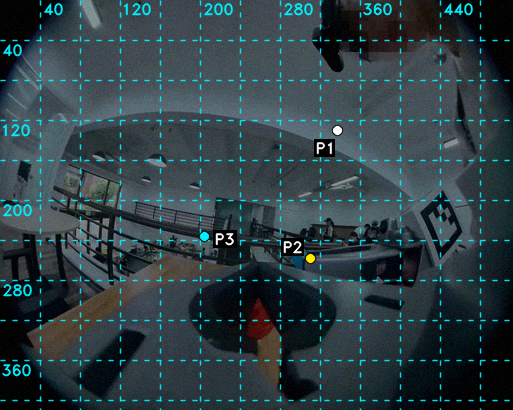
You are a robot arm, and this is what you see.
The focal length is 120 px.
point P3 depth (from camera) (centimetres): 100.8
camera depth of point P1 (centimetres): 141.6
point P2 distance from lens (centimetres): 11.8
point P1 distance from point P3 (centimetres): 214.9
